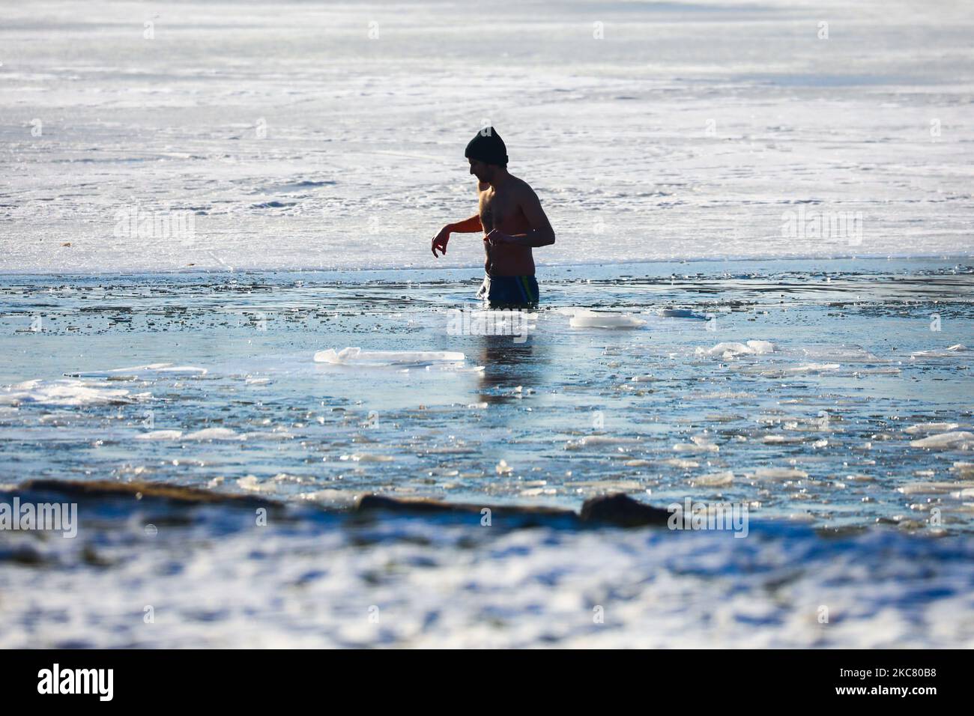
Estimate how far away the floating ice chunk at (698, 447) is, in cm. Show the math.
Edge pixels: (673, 447), (719, 448)
Actual size ≈ 18.2 cm
Size in pixels = sqrt((719 - 673)^2 + (448 - 447)^2) = 46 px
Focal length ≈ 1500 px
Distance from the camera = focal length * actual size / size in pixels = 1500 * 18.2 / 46 = 593.5 cm
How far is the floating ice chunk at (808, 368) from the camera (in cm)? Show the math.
Edge pixels: (785, 368), (839, 368)
Actual size ≈ 28.1 cm
Size in pixels = 839 - 785 = 54 px
Distance from the camera = focal length * actual size / size in pixels = 1500 * 28.1 / 54 = 780.6 cm
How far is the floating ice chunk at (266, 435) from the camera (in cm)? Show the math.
Edge pixels: (239, 436), (294, 436)
Actual size ≈ 22.6 cm
Size in pixels = 294 - 239 = 55 px
Distance from the camera = focal length * actual size / size in pixels = 1500 * 22.6 / 55 = 616.4 cm
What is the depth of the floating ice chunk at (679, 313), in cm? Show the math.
Edge pixels: (659, 312), (705, 314)
Actual size ≈ 30.5 cm
Size in pixels = sqrt((705 - 659)^2 + (314 - 312)^2) = 46 px
Distance from the camera = focal length * actual size / size in pixels = 1500 * 30.5 / 46 = 994.6 cm
